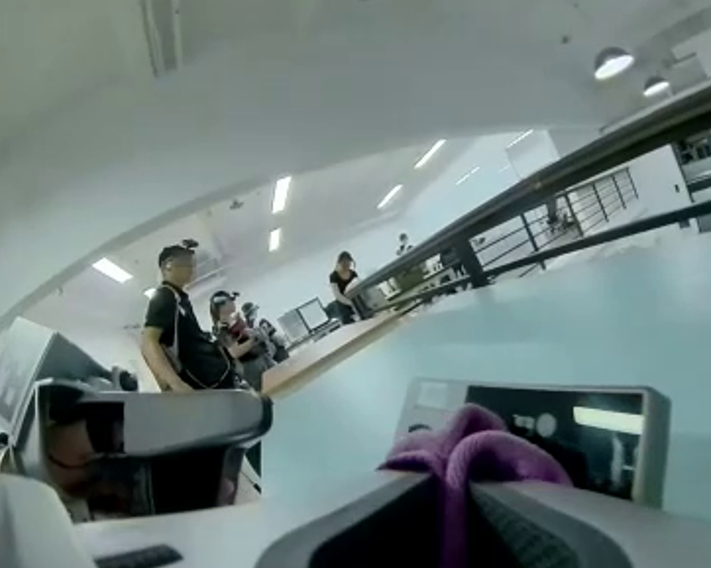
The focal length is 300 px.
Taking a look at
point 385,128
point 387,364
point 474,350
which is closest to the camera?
point 474,350

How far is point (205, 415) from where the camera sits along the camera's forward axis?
0.499 ft

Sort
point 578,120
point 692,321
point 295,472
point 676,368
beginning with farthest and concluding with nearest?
point 578,120, point 295,472, point 692,321, point 676,368

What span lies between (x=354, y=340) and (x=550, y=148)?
517.2 cm

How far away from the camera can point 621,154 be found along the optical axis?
0.48 meters

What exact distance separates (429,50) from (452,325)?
131.08 inches

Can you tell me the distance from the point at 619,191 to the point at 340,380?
6686 mm

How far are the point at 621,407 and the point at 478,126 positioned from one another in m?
4.00

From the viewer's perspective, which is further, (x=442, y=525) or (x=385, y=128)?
(x=385, y=128)

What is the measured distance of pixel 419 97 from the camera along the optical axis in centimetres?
288.8

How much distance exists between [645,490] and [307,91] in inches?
121.56

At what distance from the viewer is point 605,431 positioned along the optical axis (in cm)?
7.1

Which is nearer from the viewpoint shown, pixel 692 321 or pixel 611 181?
pixel 692 321

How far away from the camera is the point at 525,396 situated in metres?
0.11

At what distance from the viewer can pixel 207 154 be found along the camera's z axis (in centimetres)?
231.0

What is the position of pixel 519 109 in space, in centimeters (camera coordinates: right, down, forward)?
(205.8, -249.5, 340.5)

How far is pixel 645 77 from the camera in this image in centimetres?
300.6

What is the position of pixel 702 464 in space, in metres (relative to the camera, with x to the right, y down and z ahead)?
(0.188, 0.101, 0.073)

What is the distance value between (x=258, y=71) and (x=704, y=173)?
7.68 metres

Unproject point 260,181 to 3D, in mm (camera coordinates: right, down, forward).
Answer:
(-814, -847, 2551)

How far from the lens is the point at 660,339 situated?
7.71 inches

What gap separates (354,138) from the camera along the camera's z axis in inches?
108.25
